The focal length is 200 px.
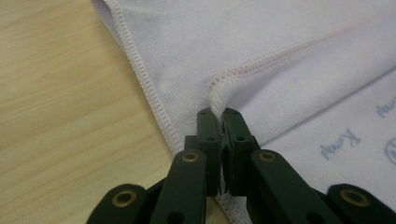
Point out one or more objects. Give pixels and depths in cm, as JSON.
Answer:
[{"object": "cloth", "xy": [288, 74], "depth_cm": 15.0}]

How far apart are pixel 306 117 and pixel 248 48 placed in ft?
0.234

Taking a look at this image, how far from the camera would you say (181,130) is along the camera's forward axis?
0.105m

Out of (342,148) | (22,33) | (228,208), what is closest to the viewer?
(228,208)

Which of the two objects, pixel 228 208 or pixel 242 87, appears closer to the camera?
pixel 228 208

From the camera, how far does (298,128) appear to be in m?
0.123

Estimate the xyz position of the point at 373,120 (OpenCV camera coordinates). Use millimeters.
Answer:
(117, 6, 134)

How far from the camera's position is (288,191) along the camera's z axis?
5.5 centimetres

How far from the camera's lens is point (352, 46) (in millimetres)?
173

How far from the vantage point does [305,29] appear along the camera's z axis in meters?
0.178

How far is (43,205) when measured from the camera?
99 millimetres

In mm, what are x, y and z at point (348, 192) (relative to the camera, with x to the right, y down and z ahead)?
(42, 23, 57)

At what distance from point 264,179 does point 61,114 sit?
12.4 cm

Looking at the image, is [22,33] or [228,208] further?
[22,33]

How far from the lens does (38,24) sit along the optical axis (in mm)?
166

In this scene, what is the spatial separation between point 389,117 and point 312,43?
77mm

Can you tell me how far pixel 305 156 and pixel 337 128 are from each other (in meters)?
0.038

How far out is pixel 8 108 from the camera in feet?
0.410
